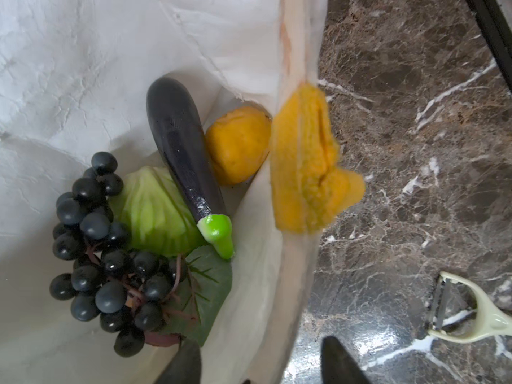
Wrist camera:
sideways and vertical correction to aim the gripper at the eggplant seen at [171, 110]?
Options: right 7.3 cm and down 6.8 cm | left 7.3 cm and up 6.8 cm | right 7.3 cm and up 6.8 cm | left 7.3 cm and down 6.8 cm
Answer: left 7.3 cm and up 6.8 cm
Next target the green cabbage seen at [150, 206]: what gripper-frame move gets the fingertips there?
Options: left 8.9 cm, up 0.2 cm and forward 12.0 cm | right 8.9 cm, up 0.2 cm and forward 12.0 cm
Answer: left 8.9 cm, up 0.2 cm and forward 12.0 cm
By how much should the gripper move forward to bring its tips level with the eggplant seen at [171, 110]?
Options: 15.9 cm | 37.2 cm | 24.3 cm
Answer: 15.9 cm
